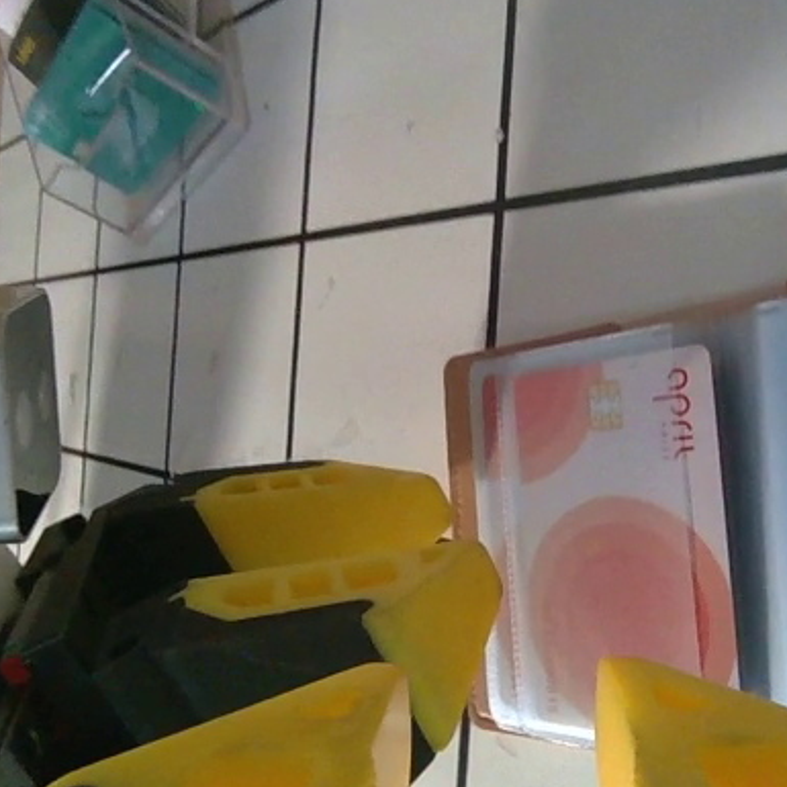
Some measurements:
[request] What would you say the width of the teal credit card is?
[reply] 60 mm
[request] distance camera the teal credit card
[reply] 332 mm
